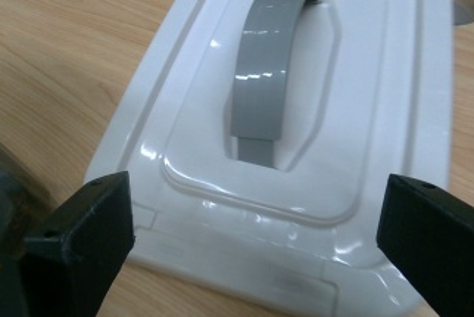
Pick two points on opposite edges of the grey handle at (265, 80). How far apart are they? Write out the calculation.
Actual size ~ 2.3 cm
Opposite edges: (236, 75), (286, 84)
Apparent size = sqrt((286 - 236)**2 + (84 - 75)**2) = 51 px
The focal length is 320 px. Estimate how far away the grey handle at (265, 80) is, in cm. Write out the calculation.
Depth = focal length * actual size / apparent size = 320 * 2.3 / 51 = 14.4 cm
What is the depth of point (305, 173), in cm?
15.4
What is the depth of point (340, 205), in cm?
14.6
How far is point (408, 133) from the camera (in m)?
0.158
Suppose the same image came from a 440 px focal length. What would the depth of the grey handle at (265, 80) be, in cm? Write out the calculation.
Depth = focal length * actual size / apparent size = 440 * 2.3 / 51 = 19.8 cm
